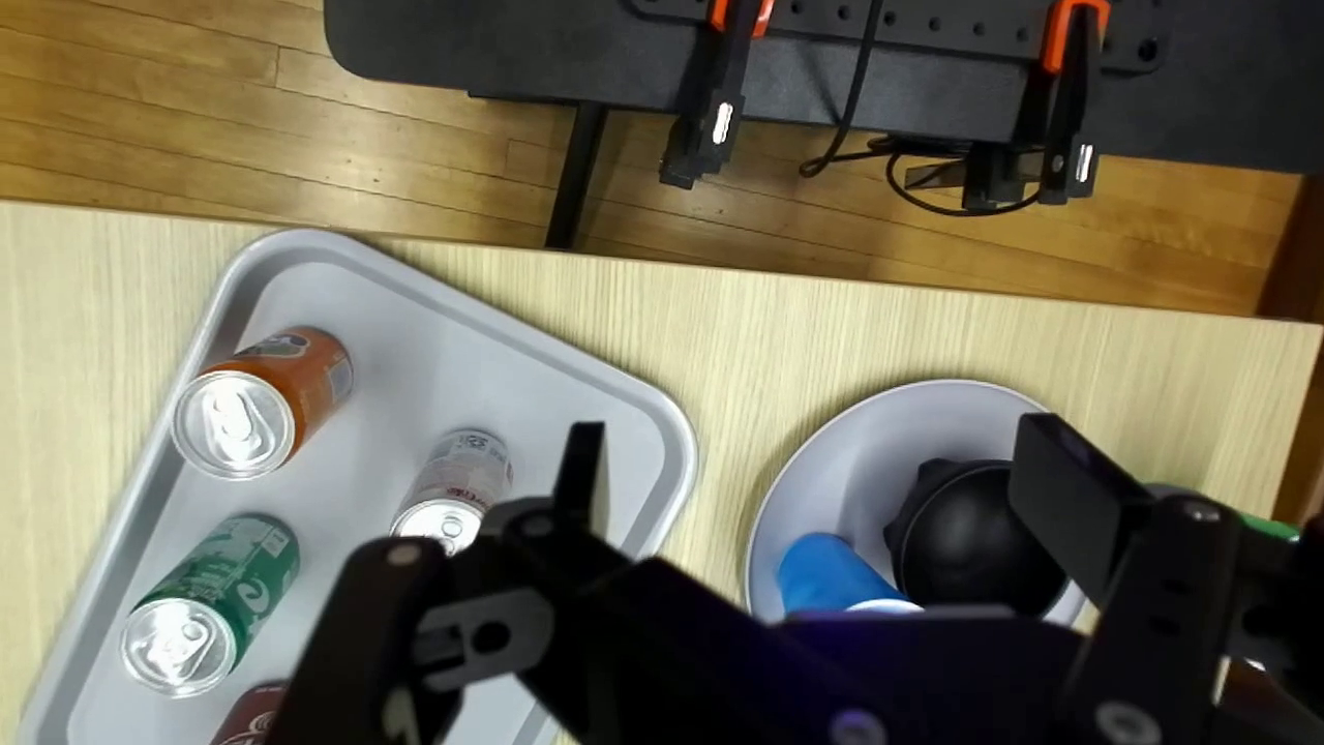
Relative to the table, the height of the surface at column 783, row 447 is 0.0 in.
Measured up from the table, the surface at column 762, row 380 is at 0.0 in.
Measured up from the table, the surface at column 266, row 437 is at 4.2 in.
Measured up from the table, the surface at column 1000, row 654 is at 15.7 in.
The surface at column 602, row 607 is 15.3 in above the table.
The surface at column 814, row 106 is 1.5 in above the table.
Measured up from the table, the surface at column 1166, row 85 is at 1.6 in.
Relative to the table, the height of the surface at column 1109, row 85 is 1.7 in.
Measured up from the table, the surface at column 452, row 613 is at 14.7 in.
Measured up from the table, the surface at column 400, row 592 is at 14.9 in.
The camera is 18.5 in above the table.
